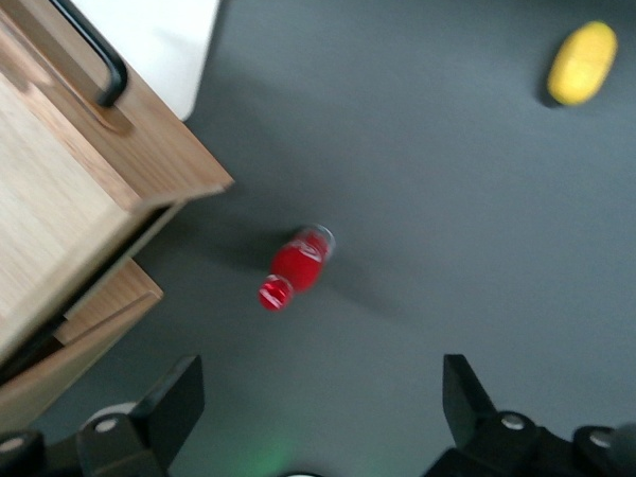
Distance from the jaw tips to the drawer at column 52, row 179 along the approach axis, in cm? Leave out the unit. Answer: 10.6
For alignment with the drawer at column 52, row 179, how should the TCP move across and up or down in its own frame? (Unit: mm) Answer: 173 to the left, 67 up
